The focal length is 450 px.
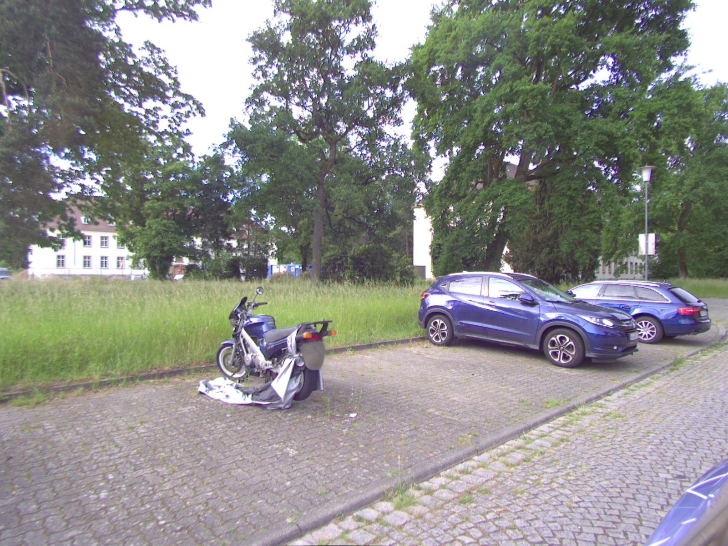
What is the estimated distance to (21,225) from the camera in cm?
1690

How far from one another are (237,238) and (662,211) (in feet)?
154

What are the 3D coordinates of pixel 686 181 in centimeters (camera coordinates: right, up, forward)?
(3625, 991, 5296)

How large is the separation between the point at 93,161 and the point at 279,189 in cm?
1312

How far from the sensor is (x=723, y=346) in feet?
36.5

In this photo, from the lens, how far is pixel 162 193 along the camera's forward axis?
153ft

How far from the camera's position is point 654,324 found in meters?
11.2

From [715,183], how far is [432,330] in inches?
2107

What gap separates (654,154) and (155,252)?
138 ft

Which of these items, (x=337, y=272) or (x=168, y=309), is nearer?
(x=168, y=309)

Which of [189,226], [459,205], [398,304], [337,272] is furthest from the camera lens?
[189,226]

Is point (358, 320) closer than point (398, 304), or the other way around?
point (358, 320)

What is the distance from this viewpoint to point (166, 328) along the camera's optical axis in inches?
291

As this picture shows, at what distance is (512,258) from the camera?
163 feet

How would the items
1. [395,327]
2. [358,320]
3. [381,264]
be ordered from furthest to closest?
[381,264]
[395,327]
[358,320]

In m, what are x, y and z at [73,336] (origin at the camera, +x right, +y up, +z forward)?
(-4.29, -0.90, 6.44)

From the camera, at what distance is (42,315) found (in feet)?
22.8

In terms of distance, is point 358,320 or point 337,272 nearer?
point 358,320

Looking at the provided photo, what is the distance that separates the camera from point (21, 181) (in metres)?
16.7

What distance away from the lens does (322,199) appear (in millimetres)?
26901

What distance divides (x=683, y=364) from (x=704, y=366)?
293 millimetres

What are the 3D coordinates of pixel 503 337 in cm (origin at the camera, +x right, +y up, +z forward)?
(268, -120, 893)

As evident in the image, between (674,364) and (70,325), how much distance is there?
10.6 m
